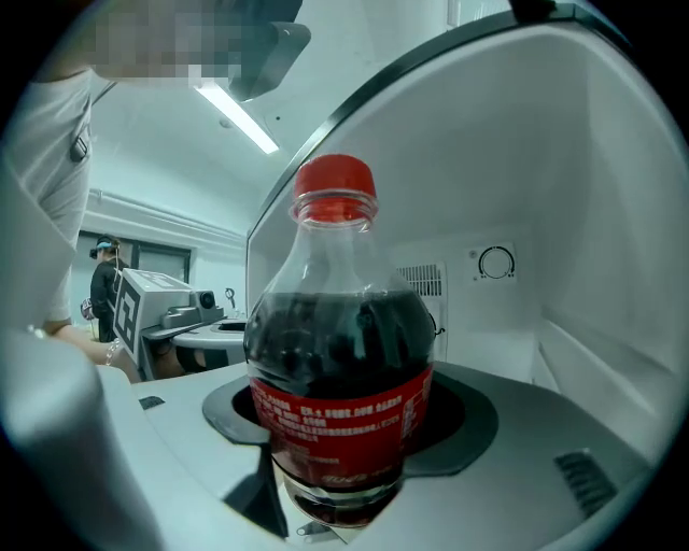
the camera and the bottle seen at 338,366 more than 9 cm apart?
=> No
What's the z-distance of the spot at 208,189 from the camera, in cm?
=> The spot at 208,189 sits about 207.1 cm away.
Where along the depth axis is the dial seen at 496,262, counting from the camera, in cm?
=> It's about 16.8 cm away.
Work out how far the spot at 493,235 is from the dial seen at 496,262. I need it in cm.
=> Roughly 3.6 cm.
